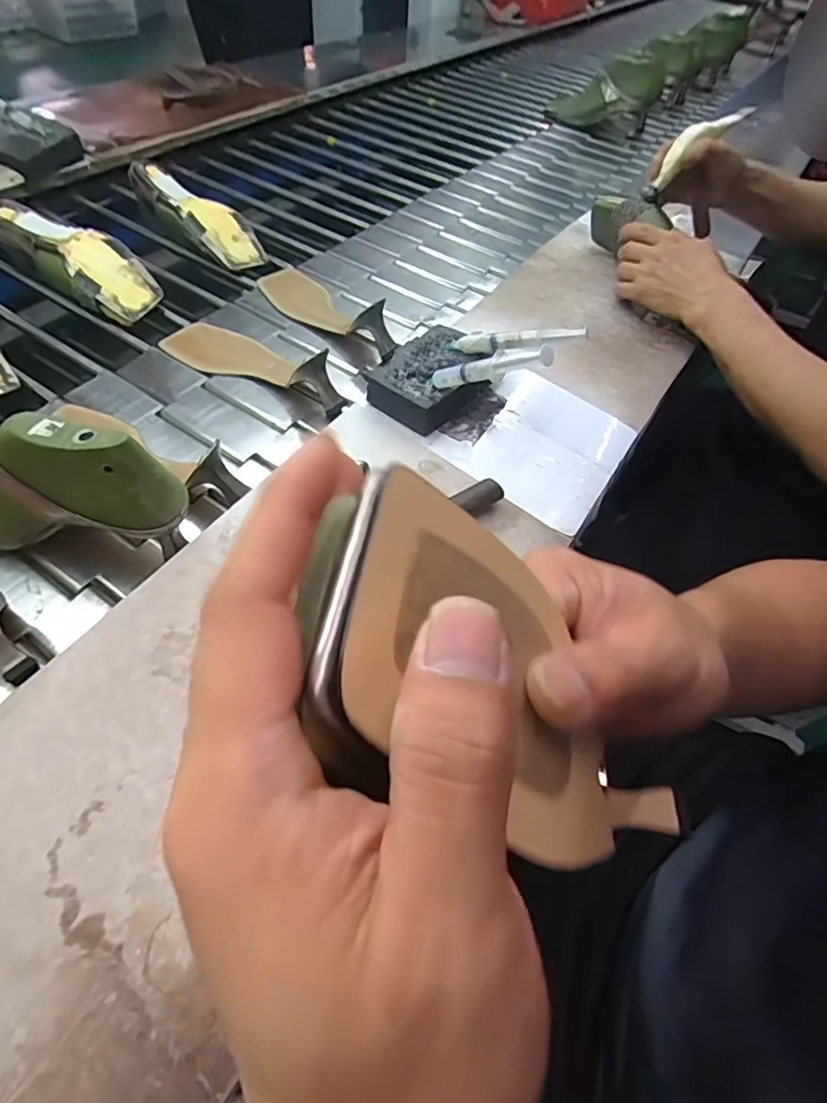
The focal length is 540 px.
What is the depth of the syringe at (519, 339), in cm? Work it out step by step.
Opposite edges: (452, 345), (586, 337)
Real size ~ 13.2 cm
Size in pixels = sqrt((586 - 452)**2 + (345 - 337)**2) = 134 px
Distance from the camera = focal length * real size / size in pixels = 540 * 13.2 / 134 = 53.2 cm
